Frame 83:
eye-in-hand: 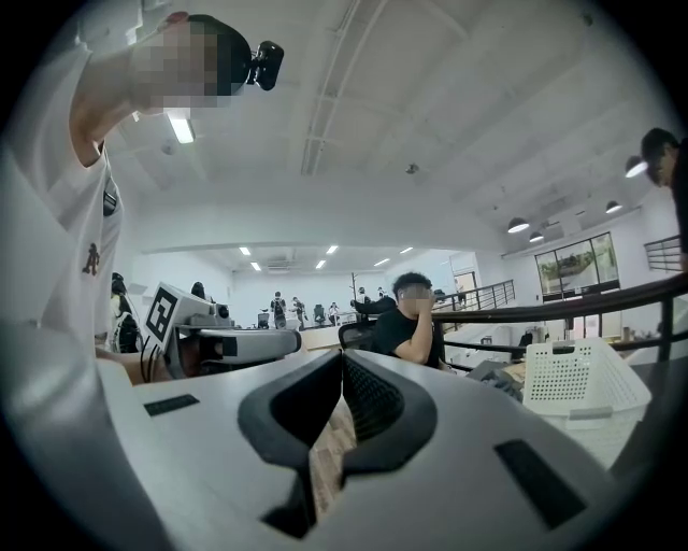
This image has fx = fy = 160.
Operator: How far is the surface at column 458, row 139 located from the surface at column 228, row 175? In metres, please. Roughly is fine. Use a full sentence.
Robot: The estimated distance from the surface at column 228, row 175 to the surface at column 458, row 139 is 4.0 m.
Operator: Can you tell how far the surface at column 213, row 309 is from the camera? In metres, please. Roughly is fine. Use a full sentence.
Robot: The surface at column 213, row 309 has a depth from the camera of 0.2 m.
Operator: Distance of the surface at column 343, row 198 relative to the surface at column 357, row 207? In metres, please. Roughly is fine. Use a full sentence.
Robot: As the crow flies, the surface at column 357, row 207 to the surface at column 343, row 198 is 0.3 m.
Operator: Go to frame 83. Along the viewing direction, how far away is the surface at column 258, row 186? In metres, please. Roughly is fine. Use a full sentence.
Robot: The surface at column 258, row 186 lies at roughly 2.3 m from the camera.
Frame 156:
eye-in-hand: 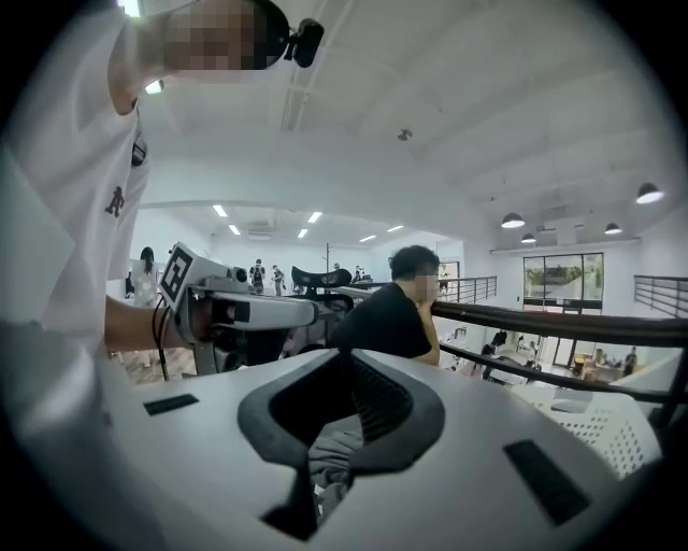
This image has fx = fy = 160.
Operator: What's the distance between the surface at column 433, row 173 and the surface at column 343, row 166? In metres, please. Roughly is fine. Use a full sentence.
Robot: The distance of the surface at column 433, row 173 from the surface at column 343, row 166 is about 2.3 m.
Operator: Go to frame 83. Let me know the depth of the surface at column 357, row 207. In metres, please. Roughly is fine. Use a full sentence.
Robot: The distance between the camera and the surface at column 357, row 207 comes out to 2.8 m.
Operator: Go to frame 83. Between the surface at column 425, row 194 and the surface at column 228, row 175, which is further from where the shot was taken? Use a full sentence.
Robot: Of the two, the surface at column 228, row 175 and the surface at column 425, row 194, the farther is the surface at column 425, row 194.
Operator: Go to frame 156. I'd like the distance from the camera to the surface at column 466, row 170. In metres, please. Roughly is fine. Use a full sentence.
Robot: From where the picture was taken, the surface at column 466, row 170 is about 2.8 m away.
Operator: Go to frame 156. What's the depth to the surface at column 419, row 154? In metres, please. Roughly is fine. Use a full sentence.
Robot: From the lens, the surface at column 419, row 154 is about 2.7 m away.
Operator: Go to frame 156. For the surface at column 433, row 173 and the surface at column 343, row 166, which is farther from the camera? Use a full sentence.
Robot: For the surface at column 433, row 173 versus the surface at column 343, row 166, the deeper object is the surface at column 433, row 173.
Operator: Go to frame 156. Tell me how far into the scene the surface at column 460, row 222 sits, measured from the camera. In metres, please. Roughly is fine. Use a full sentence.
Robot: In camera coordinates, the surface at column 460, row 222 has a depth of 3.8 m.
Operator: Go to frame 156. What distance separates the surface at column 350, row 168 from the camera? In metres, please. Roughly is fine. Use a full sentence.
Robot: The surface at column 350, row 168 appears at a camera distance of 2.4 m.
